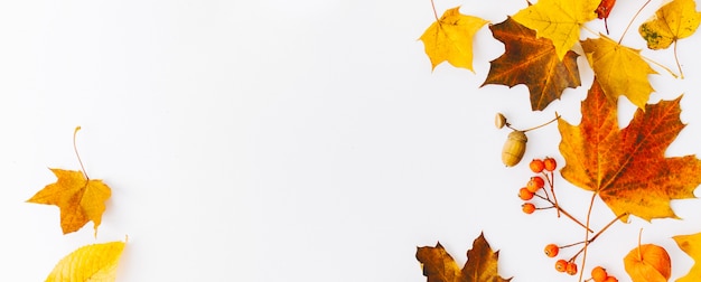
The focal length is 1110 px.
Operator: Could you estimate how far the surface at x=337, y=9 is from the camera (millimeters)? Just the number.
Robot: 777
Operator: What's the depth to the red berry cluster @ x=538, y=184 (millimeters)? Just the number.
Robot: 757
Operator: need distance the berry stem @ x=563, y=212 to the red berry cluster @ x=538, y=184
(Unit: millimeters) Just the number.
Robot: 28
Operator: what depth is the berry stem @ x=563, y=212 at
(Unit: millimeters) Just the number.
Robot: 763
Operator: How far away does the brown maple leaf @ x=532, y=64 sit from the point where this was shot (millimeters)? Just the number.
Robot: 752
